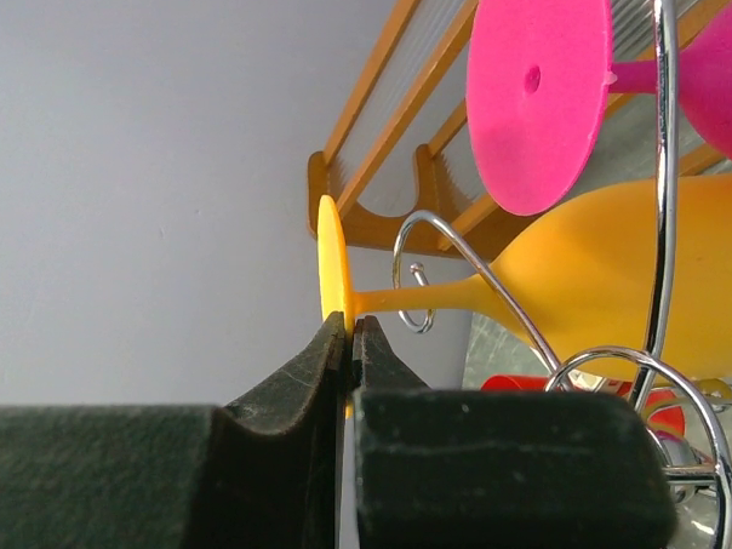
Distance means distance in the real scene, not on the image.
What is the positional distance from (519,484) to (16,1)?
0.71 m

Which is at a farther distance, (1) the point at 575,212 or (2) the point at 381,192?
(2) the point at 381,192

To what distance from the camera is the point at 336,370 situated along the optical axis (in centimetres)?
10.0

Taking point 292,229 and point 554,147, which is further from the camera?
point 292,229

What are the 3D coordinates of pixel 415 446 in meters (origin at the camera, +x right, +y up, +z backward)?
(0.003, -0.012, -0.032)

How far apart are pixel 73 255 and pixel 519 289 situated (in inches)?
22.80

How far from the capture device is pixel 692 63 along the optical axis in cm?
13.8

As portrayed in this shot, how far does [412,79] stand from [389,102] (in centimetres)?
4.6

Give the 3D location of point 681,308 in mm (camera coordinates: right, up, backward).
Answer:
(102, -11, -152)

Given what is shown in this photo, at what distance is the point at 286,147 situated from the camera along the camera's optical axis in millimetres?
636

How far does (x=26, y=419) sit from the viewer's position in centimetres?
3.4

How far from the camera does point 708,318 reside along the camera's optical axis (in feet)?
0.50

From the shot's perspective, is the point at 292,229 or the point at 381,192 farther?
the point at 292,229

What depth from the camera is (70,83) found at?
0.55 meters

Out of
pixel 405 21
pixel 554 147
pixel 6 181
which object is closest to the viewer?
pixel 554 147

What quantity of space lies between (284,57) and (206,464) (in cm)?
66.5

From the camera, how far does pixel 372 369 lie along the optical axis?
97 mm

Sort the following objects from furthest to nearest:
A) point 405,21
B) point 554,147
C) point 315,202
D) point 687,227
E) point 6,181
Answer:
point 6,181 > point 315,202 > point 405,21 > point 687,227 > point 554,147

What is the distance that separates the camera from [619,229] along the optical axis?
0.16 meters

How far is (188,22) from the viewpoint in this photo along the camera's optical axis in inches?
22.75

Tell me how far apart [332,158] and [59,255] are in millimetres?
354

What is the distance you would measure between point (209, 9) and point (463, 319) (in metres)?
0.56

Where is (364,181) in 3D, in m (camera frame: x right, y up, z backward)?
(-0.002, 0.078, -0.399)
